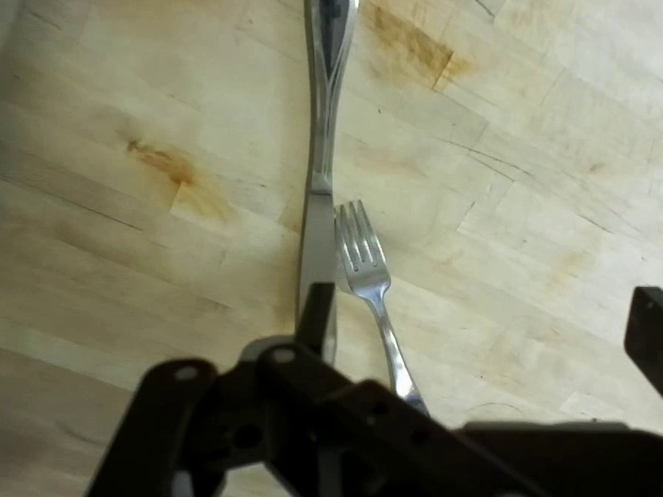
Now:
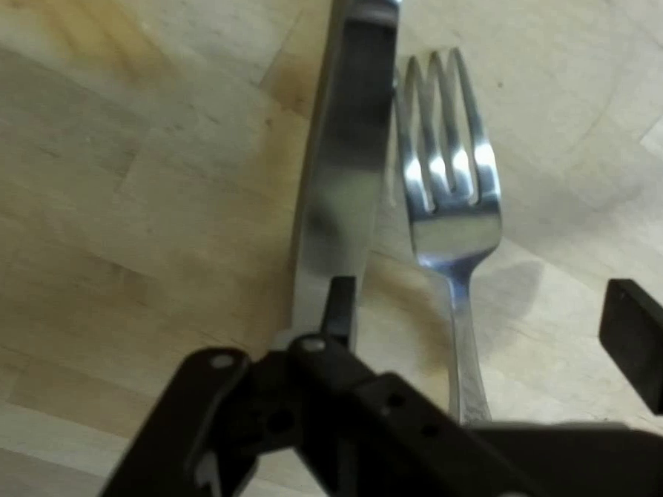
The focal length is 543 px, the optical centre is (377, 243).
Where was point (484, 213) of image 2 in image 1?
[380, 270]
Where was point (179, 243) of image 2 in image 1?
[245, 291]
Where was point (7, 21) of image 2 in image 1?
[178, 207]
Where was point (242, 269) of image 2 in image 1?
[275, 302]
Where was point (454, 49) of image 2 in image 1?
[359, 200]
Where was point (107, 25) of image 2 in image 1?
[215, 205]
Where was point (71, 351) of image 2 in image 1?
[195, 346]
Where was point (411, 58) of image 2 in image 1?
[341, 205]
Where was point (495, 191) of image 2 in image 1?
[383, 260]
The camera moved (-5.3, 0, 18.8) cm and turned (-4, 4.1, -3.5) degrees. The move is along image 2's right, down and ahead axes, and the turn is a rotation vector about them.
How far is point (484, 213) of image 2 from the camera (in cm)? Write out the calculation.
Same point in image 1: (380, 270)
Lens distortion: small
With the camera's turn undone = (380, 270) rotated by (4, -4.1, 3.5) degrees = (341, 231)
Disparity in x = 341 - 484 = -143 px
Pixels from centre = 341 - 377 = -36 px
Depth = (focal length × move right - pixels from centre × move ahead) / disparity = (543 × (-5.3) - (-36) × 18.8) / (-143) = (-2877.9 - (-676.8)) / (-143) = -2201.1 / (-143) = 15.4 cm
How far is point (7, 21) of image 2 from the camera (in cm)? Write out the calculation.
Same point in image 1: (178, 207)
Lens distortion: small
With the camera's turn undone = (178, 207) rotated by (4, -4.1, 3.5) degrees = (135, 153)
Disparity in y = 153 - 21 = 132 px
Pixels from centre = 153 - 243 = -90 px
Depth = (focal length × move down - pixels from centre × move ahead) / disparity = (543 × 0 - (-90) × 18.8) / 132 = (0 - (-1692)) / 132 = 1692 / 132 = 12.8 cm
